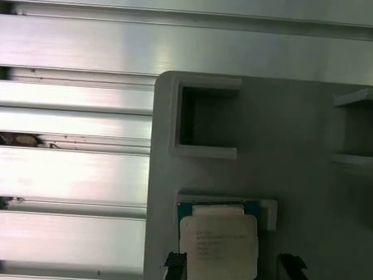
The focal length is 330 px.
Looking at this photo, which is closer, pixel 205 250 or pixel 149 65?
pixel 205 250

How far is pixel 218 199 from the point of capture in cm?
18.6

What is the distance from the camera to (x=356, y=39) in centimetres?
19.3

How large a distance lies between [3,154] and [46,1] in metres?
0.10

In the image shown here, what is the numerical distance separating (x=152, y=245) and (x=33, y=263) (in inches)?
3.04

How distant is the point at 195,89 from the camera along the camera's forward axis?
168mm

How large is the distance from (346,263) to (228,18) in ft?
0.55

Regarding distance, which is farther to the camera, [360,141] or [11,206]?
[11,206]

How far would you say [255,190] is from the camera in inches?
7.53

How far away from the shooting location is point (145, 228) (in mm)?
197

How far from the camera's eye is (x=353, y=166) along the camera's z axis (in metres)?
0.19

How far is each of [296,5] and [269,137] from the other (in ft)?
0.27

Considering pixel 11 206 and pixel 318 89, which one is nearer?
pixel 318 89

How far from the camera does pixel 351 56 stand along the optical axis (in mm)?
192

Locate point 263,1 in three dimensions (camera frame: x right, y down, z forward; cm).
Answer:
(4.8, -8.5, 19.5)

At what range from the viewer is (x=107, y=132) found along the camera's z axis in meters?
0.20

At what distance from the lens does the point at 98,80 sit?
20.4 cm

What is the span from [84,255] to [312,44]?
0.628ft

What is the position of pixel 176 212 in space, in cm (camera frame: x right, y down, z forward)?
(-0.6, 4.1, 18.7)

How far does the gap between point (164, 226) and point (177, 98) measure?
0.268 feet

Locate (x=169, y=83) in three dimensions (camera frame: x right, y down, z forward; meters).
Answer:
(-0.010, -0.034, 0.194)
